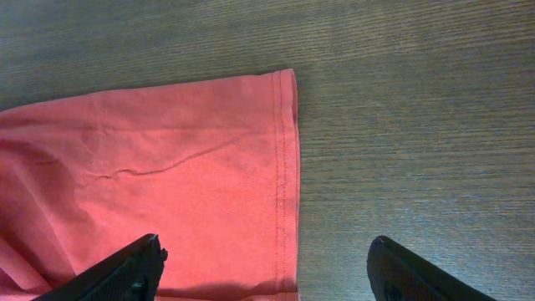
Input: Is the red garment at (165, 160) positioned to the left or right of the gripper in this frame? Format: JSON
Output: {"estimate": "left"}
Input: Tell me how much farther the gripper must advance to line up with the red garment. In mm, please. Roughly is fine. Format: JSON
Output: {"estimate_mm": 126}
